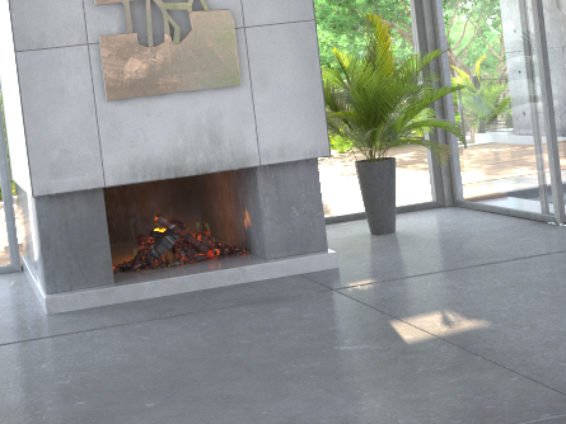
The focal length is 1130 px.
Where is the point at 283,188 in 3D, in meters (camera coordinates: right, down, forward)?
(0.00, -0.17, 7.82)

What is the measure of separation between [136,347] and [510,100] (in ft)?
13.9

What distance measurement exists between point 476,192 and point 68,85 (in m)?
4.13

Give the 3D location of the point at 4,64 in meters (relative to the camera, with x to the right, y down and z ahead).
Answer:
(-2.07, -1.10, 8.21)

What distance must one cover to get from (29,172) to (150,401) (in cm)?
260

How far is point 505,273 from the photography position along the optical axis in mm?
7042

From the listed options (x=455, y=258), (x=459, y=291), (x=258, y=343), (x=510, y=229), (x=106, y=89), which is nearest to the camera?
(x=258, y=343)

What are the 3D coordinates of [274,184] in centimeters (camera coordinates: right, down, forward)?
(-6, -19, 780)

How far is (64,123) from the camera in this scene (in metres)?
7.21

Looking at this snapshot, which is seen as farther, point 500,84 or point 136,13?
point 500,84

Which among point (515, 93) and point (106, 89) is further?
point (515, 93)

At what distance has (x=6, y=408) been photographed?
204 inches

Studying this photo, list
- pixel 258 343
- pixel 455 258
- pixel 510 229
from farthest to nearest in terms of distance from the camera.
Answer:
pixel 510 229
pixel 455 258
pixel 258 343

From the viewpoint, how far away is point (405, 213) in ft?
33.3

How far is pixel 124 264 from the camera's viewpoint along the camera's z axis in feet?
26.8

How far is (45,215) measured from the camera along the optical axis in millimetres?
7356

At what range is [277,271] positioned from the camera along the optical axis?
7.73 m

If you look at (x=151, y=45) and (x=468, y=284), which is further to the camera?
(x=151, y=45)

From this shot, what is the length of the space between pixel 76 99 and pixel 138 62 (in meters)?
0.46

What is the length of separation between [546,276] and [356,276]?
1250 mm

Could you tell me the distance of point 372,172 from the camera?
8990 mm

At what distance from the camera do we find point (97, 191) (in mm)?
7444

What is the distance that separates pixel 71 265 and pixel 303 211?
1638mm
